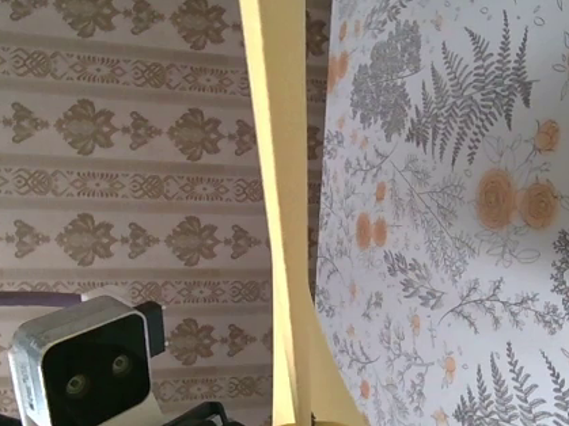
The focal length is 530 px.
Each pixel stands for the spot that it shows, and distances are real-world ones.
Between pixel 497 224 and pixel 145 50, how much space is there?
0.51 meters

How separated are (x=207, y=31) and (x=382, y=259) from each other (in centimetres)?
38.8

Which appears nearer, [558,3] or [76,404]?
[76,404]

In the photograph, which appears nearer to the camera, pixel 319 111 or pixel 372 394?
pixel 372 394

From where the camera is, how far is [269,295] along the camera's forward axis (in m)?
0.75

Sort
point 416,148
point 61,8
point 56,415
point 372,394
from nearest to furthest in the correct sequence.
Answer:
point 56,415, point 416,148, point 372,394, point 61,8

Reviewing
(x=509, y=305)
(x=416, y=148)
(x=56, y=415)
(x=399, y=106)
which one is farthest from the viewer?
(x=399, y=106)

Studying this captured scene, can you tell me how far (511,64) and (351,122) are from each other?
0.27 metres

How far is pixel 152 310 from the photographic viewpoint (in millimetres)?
212

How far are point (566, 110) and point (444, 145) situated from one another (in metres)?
0.12

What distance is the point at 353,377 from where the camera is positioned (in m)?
0.56

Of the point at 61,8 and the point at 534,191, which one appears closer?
the point at 534,191

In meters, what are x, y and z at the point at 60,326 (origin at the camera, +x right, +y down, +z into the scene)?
(-0.082, 0.042, 0.195)

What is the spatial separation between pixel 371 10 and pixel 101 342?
1.520 ft

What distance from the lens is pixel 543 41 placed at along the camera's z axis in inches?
12.05

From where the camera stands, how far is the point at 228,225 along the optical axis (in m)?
0.73

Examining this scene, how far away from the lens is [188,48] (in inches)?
27.35

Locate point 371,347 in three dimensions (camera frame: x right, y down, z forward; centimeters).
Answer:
(8.7, 13.6, 52.4)

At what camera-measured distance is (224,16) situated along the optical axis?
70.1cm

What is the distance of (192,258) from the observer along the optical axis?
723mm

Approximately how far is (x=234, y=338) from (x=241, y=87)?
346 mm

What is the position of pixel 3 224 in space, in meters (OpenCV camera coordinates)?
(-0.346, 0.015, 0.662)

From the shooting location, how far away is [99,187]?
0.69 m
